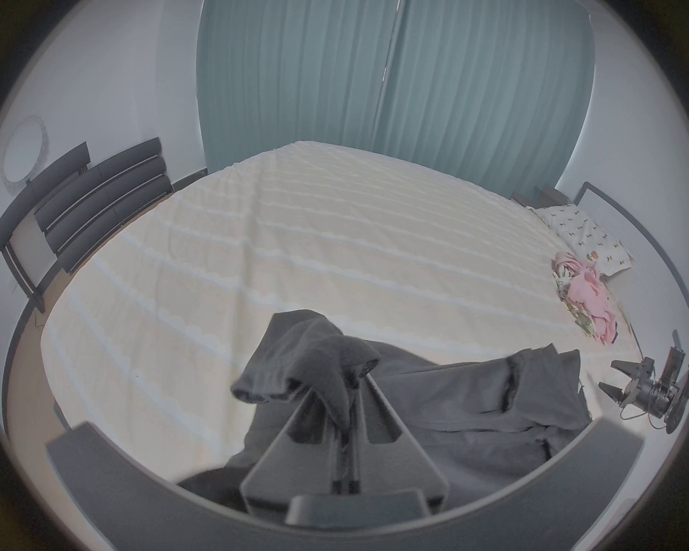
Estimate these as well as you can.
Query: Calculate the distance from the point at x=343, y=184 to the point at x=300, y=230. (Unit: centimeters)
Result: About 27.4 centimeters, straight-line.
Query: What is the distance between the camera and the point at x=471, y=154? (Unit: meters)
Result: That's 1.077 meters.
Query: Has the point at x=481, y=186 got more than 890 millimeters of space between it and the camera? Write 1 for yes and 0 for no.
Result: 1
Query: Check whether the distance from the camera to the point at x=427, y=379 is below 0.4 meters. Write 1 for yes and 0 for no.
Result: 1
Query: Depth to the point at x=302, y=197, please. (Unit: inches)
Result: 16.0 inches.
